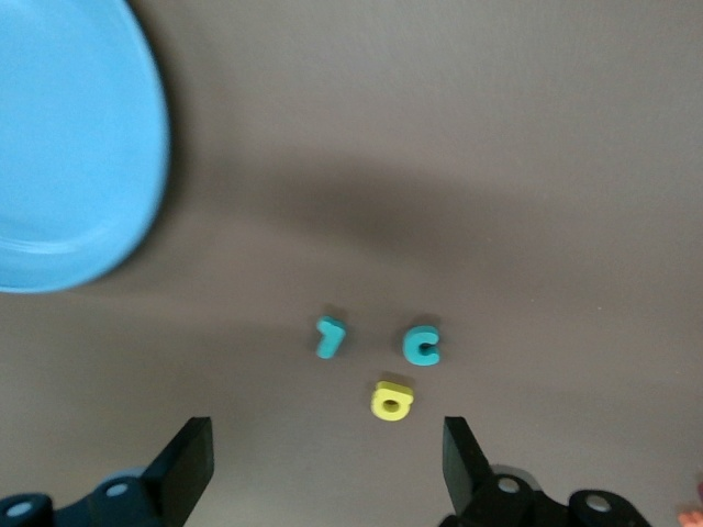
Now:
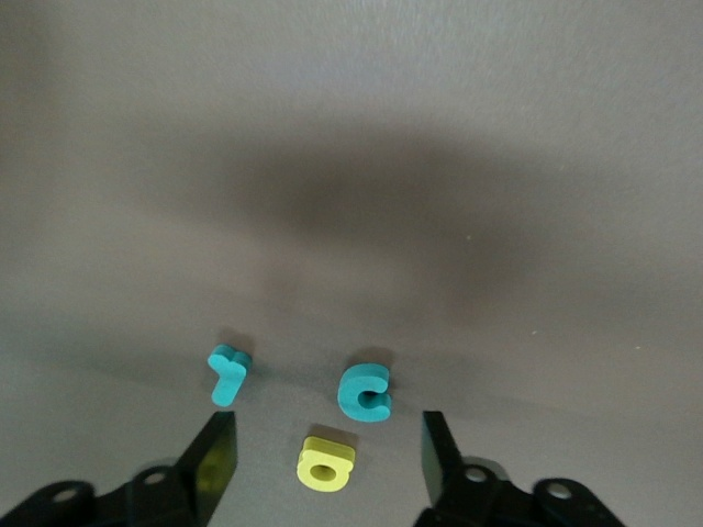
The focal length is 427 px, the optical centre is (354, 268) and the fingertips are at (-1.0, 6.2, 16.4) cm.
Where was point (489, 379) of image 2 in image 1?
[502, 333]
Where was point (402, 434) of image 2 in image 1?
[446, 374]
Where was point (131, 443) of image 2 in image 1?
[256, 388]
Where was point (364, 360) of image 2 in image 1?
[421, 323]
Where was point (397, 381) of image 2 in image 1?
[442, 337]
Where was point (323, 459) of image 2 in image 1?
[391, 395]
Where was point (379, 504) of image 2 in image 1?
[430, 429]
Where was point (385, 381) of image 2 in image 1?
[436, 335]
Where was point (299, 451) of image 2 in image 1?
[374, 391]
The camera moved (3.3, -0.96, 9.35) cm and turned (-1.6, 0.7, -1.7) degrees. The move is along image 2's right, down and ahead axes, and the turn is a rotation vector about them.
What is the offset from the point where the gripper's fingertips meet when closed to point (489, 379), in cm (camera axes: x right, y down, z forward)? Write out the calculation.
Match in image 1: (502, 333)
Lens distortion: small
Corrected for the turn = (502, 333) rotated by (1.6, -0.7, 1.7) degrees = (494, 325)
Shift in y = 325 - 379 = -54 px
Pixels from centre = 325 - 268 = 57 px
Depth = (focal length × move down - pixels from centre × move ahead) / shift = (427 × (-0.96) - 57 × 9.35) / (-54) = (-409.92 - 532.95) / (-54) = -942.87 / (-54) = 17.5 cm
Right of the camera = (x - centre x) × depth / focal length = (489 - 354) × 17.5 / 427 = 5.5 cm
Down from the camera = (y - centre y) × depth / focal length = (379 - 268) × 17.5 / 427 = 4.5 cm
Offset = (right, down, depth) - fingertips = (5.5, 4.5, 17.5) - (-1.0, 6.2, 16.4) = (6.5, -1.7, 1.1) cm
Between the fingers? no
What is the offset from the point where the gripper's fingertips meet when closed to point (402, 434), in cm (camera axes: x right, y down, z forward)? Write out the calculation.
Match in image 1: (446, 374)
Lens distortion: small
Corrected for the turn = (446, 374) rotated by (1.6, -0.7, 1.7) degrees = (437, 364)
Shift in y = 364 - 434 = -70 px
Pixels from centre = 364 - 268 = 96 px
Depth = (focal length × move down - pixels from centre × move ahead) / shift = (427 × (-0.96) - 96 × 9.35) / (-70) = (-409.92 - 897.6) / (-70) = -1307.52 / (-70) = 18.7 cm
Right of the camera = (x - centre x) × depth / focal length = (402 - 354) × 18.7 / 427 = 2.1 cm
Down from the camera = (y - centre y) × depth / focal length = (434 - 268) × 18.7 / 427 = 7.3 cm
Offset = (right, down, depth) - fingertips = (2.1, 7.3, 18.7) - (-1.0, 6.2, 16.4) = (3.1, 1.1, 2.3) cm
Between the fingers? no
